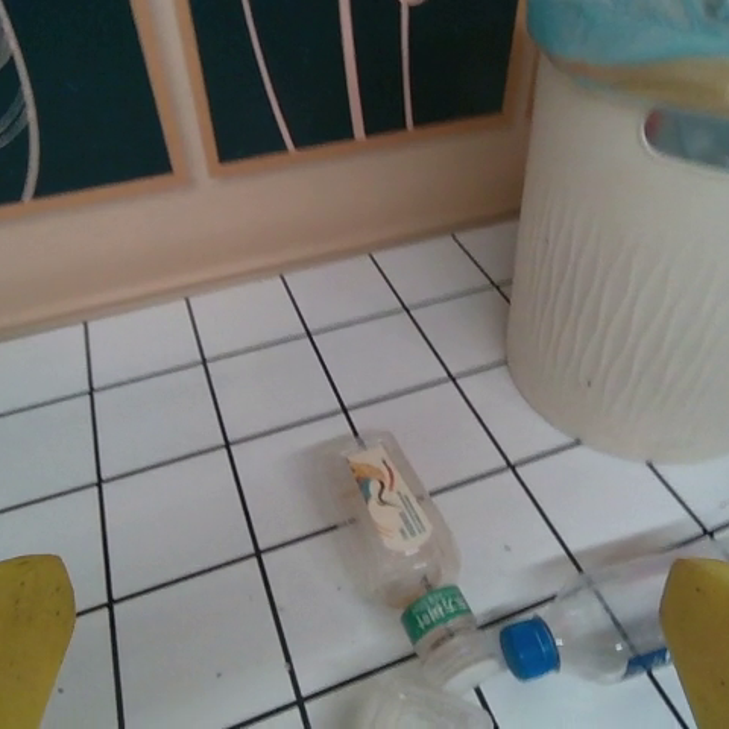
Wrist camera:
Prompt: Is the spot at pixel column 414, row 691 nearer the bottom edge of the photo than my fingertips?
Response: yes

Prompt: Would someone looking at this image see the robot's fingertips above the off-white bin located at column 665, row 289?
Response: no

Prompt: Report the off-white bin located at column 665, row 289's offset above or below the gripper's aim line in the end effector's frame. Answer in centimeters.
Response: down by 4.0 cm

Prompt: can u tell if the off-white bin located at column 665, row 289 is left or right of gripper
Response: right

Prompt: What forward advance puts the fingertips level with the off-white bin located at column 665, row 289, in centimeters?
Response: 26.2 cm

